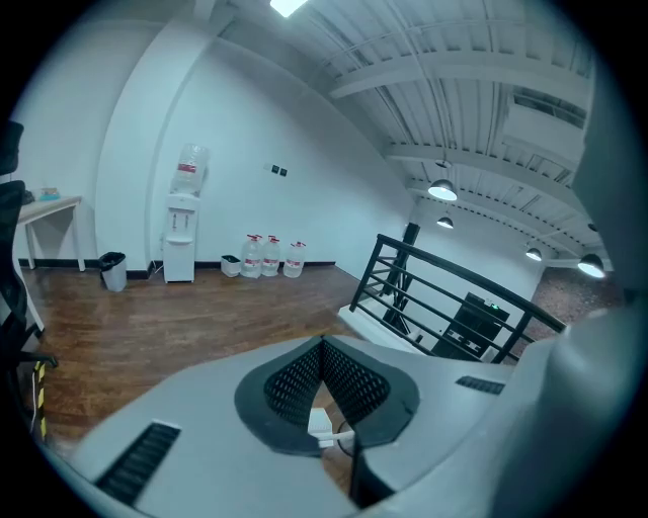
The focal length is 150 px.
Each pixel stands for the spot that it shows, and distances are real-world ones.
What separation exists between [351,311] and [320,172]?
1953mm

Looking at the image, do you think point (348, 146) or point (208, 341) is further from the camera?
point (348, 146)

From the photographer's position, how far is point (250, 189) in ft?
5.236

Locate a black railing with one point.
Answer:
(434, 287)

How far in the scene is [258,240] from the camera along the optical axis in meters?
1.837

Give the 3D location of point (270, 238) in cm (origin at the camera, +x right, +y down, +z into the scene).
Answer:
(-70.6, -24.3, 194.3)

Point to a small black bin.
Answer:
(112, 270)

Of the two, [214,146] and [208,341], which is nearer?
[208,341]

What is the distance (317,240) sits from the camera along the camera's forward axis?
253.9 cm

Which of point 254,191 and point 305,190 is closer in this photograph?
point 254,191

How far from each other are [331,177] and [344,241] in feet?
3.978

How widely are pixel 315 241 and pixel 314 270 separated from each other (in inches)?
22.63

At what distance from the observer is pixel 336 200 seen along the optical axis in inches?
97.83

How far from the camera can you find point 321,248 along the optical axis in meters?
2.659

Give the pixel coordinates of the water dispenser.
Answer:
(180, 238)

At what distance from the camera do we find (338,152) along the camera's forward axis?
2152 millimetres

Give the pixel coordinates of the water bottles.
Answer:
[270, 255]

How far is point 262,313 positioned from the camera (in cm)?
136.0

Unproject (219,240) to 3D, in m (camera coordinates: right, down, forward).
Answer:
(-1.217, -0.190, 1.562)

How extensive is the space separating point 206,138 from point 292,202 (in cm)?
128.0

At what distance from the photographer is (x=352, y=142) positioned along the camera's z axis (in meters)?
2.236
